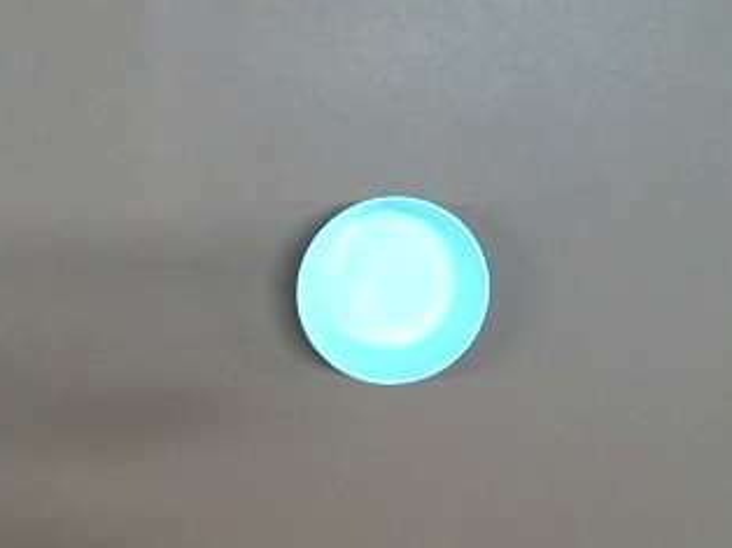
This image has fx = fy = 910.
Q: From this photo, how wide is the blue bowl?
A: roughly 122 mm
